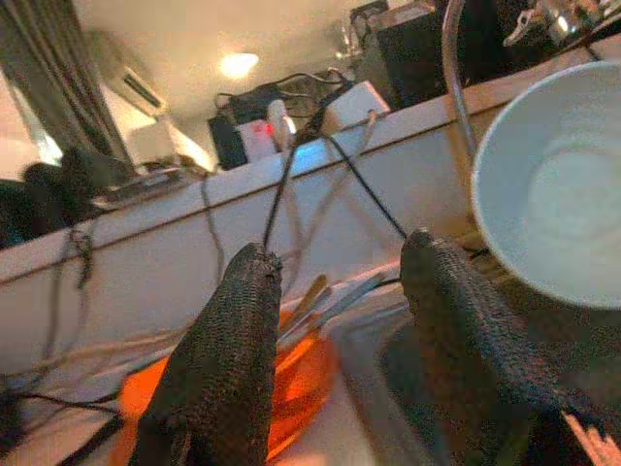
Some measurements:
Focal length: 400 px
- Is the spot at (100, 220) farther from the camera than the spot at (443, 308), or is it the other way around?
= spot at (100, 220)
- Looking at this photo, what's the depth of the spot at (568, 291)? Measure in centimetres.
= 29.2
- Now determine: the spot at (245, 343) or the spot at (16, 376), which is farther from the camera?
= spot at (16, 376)
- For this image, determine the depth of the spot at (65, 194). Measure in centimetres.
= 55.4
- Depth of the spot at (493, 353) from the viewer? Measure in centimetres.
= 6.1
